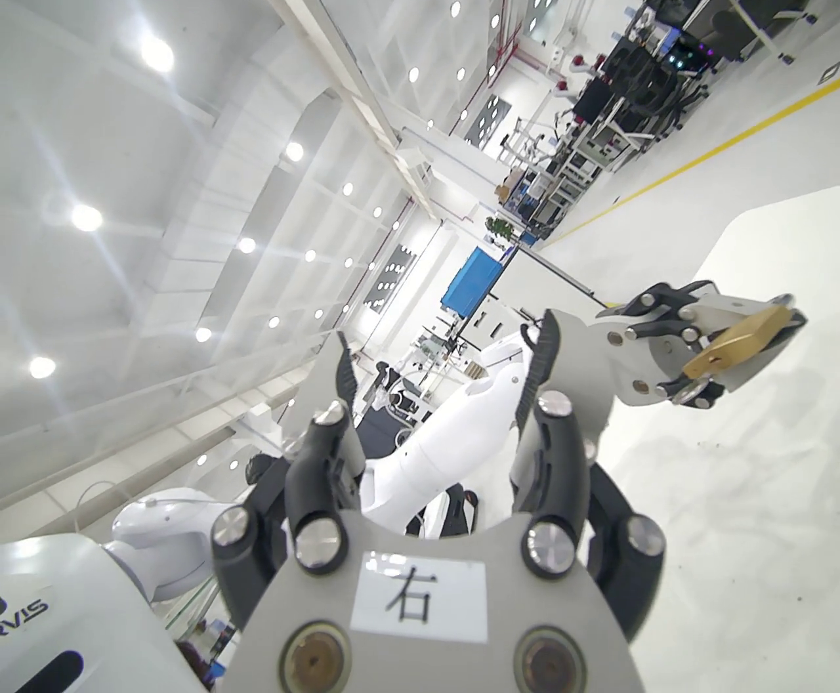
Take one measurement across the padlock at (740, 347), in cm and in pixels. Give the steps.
Physical span ≈ 1.7 cm
Edge pixels: (729, 328), (747, 359)
Span in pixels = √((747 - 729)² + (359 - 328)²) = 36 px
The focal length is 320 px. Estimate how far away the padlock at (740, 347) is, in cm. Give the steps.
Depth = focal length · physical span / span in pixels = 320 · 1.7 / 36 = 15.1 cm
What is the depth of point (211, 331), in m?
3.808
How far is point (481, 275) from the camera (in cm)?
195.4
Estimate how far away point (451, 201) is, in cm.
586.2
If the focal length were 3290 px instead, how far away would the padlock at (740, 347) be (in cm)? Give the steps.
Depth = focal length · physical span / span in pixels = 3290 · 1.7 / 36 = 155.4 cm
